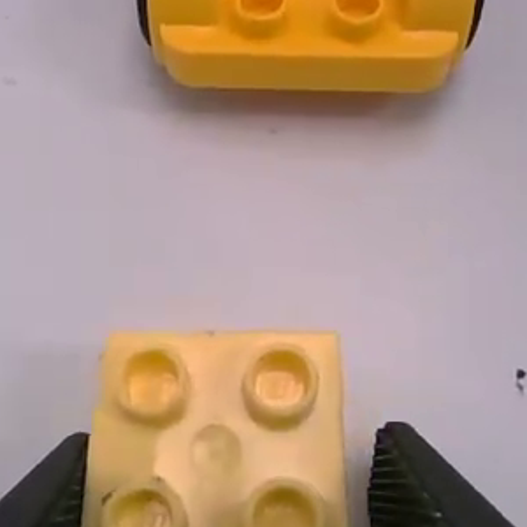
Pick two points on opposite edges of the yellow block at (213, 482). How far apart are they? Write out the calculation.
True size ≈ 3.1 cm
Opposite edges: (86, 482), (343, 482)
Size in the image = 343 − 86 = 257 px
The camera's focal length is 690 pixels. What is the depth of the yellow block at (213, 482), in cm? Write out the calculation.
Distance from the camera = focal length × true size / size in the image = 690 × 3.1 / 257 = 8.3 cm
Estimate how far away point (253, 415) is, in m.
0.084
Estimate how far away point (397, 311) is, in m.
0.113
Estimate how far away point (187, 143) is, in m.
0.130
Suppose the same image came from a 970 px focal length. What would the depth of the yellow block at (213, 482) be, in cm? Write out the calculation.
Distance from the camera = focal length × true size / size in the image = 970 × 3.1 / 257 = 11.7 cm
